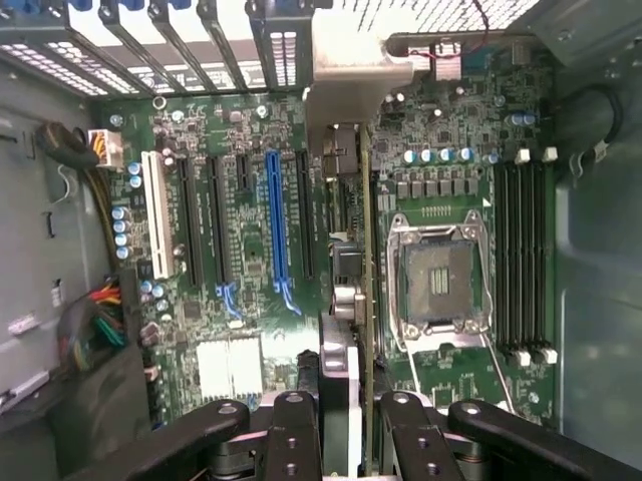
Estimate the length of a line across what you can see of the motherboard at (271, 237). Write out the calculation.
Physical size: about 31.5 cm
Edge pixels: (117, 238), (553, 237)
Apparent size = sqrt((553 - 117)^2 + (238 - 237)^2) = 436 px
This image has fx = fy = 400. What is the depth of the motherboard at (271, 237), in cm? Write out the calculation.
Depth = focal length * physical size / apparent size = 400 * 31.5 / 436 = 28.9 cm
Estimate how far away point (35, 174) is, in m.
0.210
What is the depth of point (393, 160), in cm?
28.3
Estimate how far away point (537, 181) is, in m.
0.286
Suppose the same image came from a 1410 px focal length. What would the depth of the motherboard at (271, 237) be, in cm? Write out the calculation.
Depth = focal length * physical size / apparent size = 1410 * 31.5 / 436 = 101.9 cm
